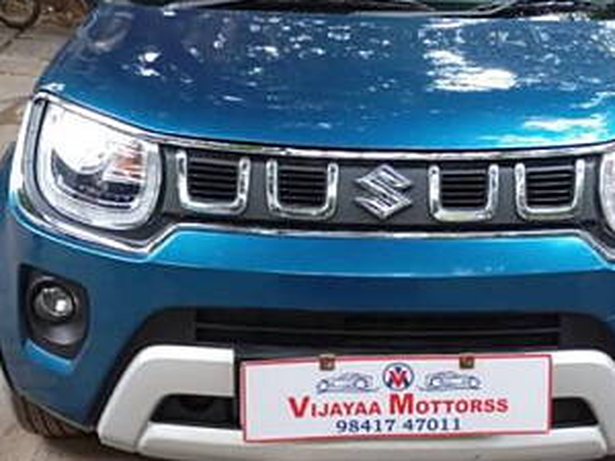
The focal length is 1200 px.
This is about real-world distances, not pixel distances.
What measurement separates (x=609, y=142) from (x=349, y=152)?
61cm

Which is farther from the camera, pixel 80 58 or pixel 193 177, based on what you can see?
pixel 80 58

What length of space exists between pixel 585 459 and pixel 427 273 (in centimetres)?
65

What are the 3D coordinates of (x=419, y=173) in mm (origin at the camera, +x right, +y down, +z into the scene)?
(246, -127, 2631)

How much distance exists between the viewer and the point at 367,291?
2559mm

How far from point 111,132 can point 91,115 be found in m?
0.08

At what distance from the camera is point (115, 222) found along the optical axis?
2.71 m

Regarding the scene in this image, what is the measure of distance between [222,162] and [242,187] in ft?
0.24

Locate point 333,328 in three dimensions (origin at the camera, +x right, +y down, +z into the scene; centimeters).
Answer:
(6, 22, 266)

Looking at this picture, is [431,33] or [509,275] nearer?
[509,275]

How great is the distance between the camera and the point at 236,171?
8.69 ft

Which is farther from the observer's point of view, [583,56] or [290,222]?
[583,56]

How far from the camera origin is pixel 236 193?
2.65 metres

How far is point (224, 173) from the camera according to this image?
266cm

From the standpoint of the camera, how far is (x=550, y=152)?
2.66 meters

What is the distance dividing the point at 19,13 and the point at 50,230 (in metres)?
9.19

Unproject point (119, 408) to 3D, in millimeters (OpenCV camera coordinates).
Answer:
(-418, 398, 2746)

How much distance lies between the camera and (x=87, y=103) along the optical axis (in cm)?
285

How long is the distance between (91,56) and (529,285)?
4.35ft

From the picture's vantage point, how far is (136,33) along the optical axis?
10.8ft

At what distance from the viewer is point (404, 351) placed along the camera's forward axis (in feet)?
8.70
